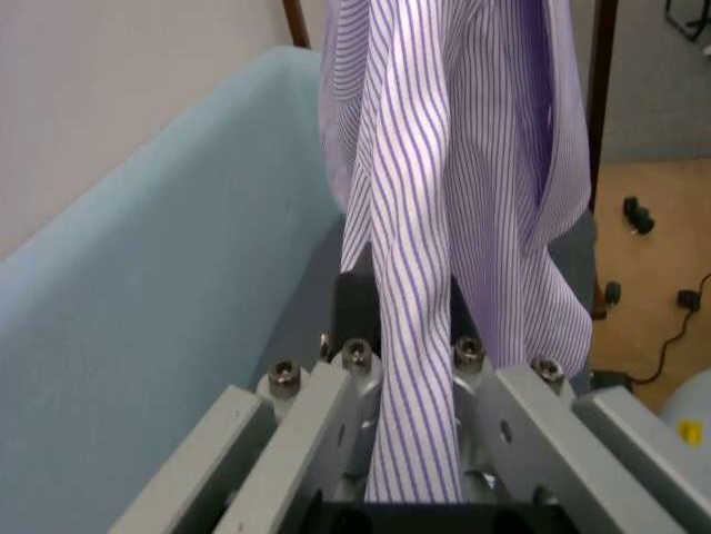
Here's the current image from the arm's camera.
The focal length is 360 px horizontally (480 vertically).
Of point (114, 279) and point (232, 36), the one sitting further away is point (232, 36).
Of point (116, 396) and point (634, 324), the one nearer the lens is point (116, 396).
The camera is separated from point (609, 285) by 111.6 centimetres.
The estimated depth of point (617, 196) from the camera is 134.7 centimetres.
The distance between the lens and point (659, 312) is 103.4 centimetres.
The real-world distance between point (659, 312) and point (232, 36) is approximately 128.8 centimetres.
